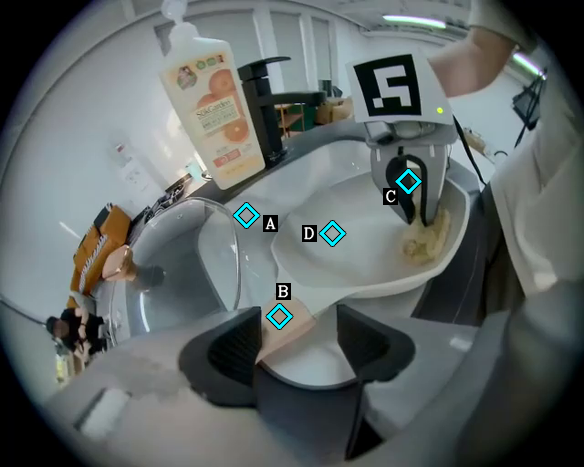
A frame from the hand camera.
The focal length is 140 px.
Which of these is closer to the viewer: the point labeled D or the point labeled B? point labeled B
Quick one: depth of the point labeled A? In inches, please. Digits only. 10.1
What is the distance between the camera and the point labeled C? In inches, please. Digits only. 6.2
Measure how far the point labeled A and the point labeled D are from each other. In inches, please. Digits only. 7.4
